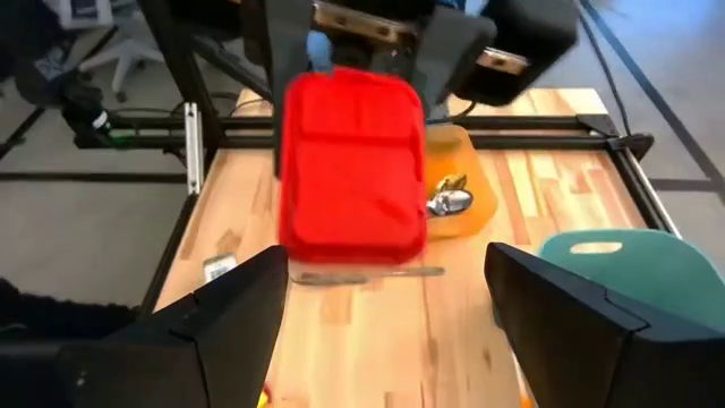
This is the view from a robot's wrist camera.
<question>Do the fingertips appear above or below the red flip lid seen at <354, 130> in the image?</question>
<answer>below</answer>
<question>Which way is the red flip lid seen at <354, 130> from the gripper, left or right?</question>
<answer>left</answer>
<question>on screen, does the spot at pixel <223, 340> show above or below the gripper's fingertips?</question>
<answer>below</answer>
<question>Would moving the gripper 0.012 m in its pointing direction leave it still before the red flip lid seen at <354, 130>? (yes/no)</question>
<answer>yes</answer>
